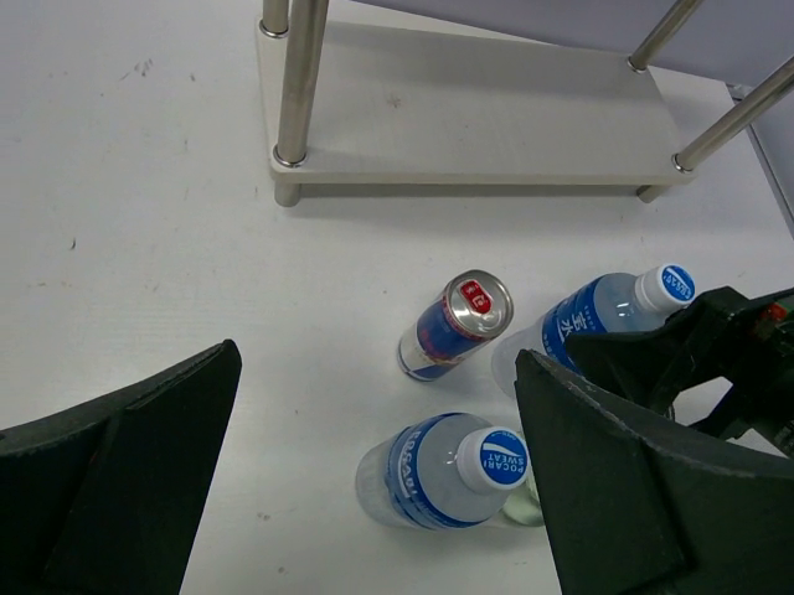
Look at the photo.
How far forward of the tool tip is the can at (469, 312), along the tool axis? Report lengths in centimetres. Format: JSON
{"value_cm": 12.9}
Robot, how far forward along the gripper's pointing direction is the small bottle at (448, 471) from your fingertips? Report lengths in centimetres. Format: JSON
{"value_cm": 0.9}
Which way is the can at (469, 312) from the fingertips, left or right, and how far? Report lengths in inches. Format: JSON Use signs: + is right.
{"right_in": 2.2}
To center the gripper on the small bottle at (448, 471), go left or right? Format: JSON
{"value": "right"}
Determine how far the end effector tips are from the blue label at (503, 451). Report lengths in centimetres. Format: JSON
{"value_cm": 11.1}
